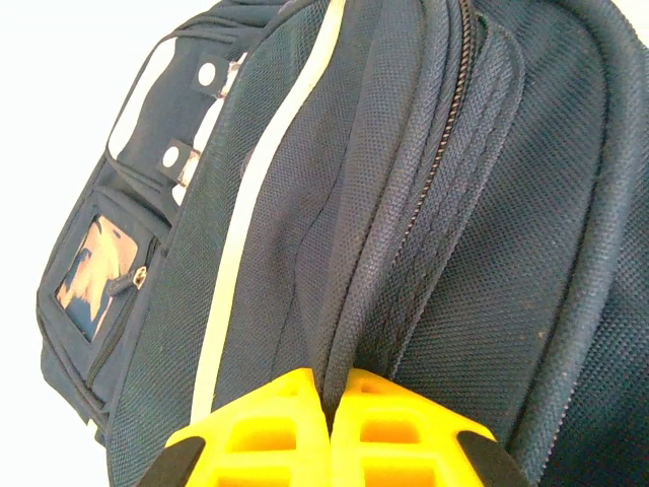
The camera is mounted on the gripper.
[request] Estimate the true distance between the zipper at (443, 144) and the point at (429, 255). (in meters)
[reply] Just about 0.023 m.
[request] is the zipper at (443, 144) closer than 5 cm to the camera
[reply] No
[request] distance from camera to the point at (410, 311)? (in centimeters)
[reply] It's roughly 8.6 cm from the lens.
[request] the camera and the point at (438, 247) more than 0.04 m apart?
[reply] Yes
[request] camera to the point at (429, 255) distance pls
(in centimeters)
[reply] 8.5 cm or so.
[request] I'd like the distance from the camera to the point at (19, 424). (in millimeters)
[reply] Close to 360 mm.
